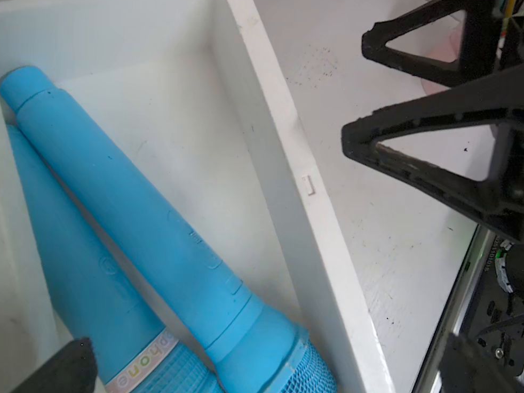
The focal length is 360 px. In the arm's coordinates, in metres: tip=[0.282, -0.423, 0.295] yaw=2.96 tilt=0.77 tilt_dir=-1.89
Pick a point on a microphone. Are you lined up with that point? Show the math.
Microphone: at (275, 377)
Where the gripper would land if lowered vertically: (249, 317)
Error right in the picture ~ 0.011 m
Error up in the picture ~ -0.023 m
Picture right, in the arm's axes = (cos(yaw), sin(yaw)) = (cos(2.96), sin(2.96)) = (-0.984, 0.181)
Picture up, in the arm's axes = (-sin(yaw), cos(yaw)) = (-0.181, -0.984)
Move = error right * picture right + error up * picture up = 0.011 * (-0.984, 0.181) + (-0.023) * (-0.181, -0.984) = (-0.007, 0.025) m
New position = tip + move = (0.282, -0.423) + (-0.007, 0.025) = (0.275, -0.398) m
Distance to move = sqrt((-0.007)**2 + 0.025**2) = 0.026 m
Lined up (within 0.02 m)? 0.026 >= 0.02, so no
